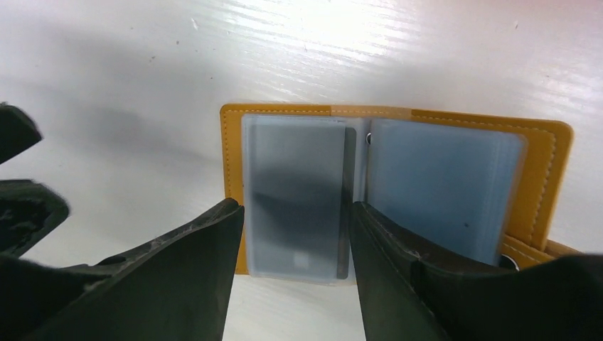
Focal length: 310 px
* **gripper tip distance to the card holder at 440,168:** 6.8 cm
